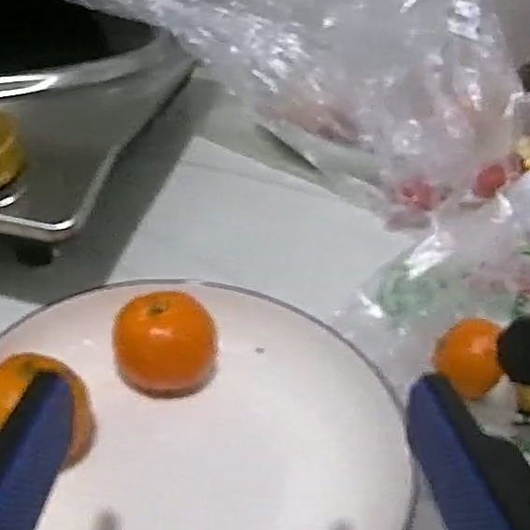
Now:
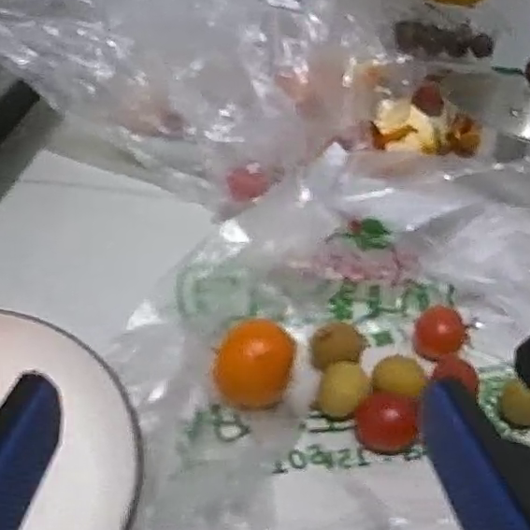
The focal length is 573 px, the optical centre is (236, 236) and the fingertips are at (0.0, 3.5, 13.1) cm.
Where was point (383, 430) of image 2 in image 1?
out of view
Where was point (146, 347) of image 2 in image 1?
[364, 335]
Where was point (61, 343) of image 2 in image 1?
[303, 326]
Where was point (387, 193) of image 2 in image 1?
out of view
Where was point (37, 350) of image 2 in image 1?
[274, 331]
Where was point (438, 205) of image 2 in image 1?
out of view
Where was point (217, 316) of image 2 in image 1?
[424, 314]
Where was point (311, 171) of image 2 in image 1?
[511, 192]
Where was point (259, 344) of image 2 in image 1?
[483, 341]
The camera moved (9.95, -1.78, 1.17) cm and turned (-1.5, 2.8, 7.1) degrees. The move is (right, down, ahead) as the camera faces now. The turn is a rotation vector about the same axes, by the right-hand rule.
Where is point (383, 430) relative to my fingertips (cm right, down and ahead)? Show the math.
Match in image 1: out of view, so can't triangulate
Depth ≈ 22.7 cm
Right of the camera ≈ 6.2 cm
Down from the camera ≈ 8.3 cm
From the fingertips = (right, down, depth) − fingertips = (6.2, 8.3, 22.7) − (0.0, 3.5, 13.1) = (6.2, 4.8, 9.6) cm
Between the fingers? no
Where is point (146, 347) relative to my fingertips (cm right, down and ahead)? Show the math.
Match in image 1: (364, 335)
Lens distortion: small
With the camera's turn undone = (364, 335) rotated by (1.5, -2.8, -7.1) degrees = (345, 304)
Shift in x = 345 − 146 = 199 px
Pixels from centre = 345 − 236 = 109 px
Depth = (focal length × move right − pixels from centre × move ahead) ÷ shift = (573 × 9.95 − 109 × 1.17) ÷ 199 = (5701.35 − 127.53) ÷ 199 = 5573.82 ÷ 199 = 28.0 cm
Right of the camera ≈ -4.5 cm
Down from the camera ≈ 5.6 cm
From the fingertips = (right, down, depth) − fingertips = (-4.5, 5.6, 28.0) − (0.0, 3.5, 13.1) = (-4.5, 2.1, 14.9) cm
Between the fingers? no
